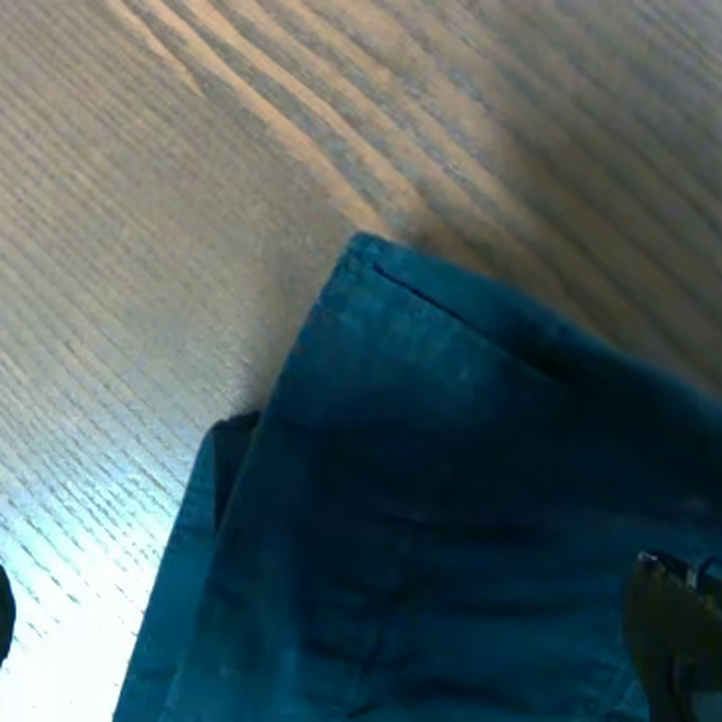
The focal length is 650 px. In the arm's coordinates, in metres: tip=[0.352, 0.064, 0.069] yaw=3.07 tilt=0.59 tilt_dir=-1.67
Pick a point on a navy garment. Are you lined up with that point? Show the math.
Navy garment: at (422, 514)
Where the gripper would land: (309, 529)
Offset right in the image ≈ 0.030 m
Offset up in the image ≈ 0.004 m
Image right, in the arm's axes = (cos(yaw), sin(yaw)) = (cos(3.07), sin(3.07)) = (-0.997, 0.072)
Image up, in the arm's axes = (-sin(yaw), cos(yaw)) = (-0.072, -0.997)
Move = offset right * image right + offset up * image up = 0.030 * (-0.997, 0.072) + 0.004 * (-0.072, -0.997) = (-0.030, -0.002) m
New position = tip + move = (0.352, 0.064) + (-0.030, -0.002) = (0.322, 0.062) m
Length of the move = sqrt((-0.030)^2 + (-0.002)^2) = 0.030 m
Lined up (within 0.02 m)? 0.030 >= 0.02, so no
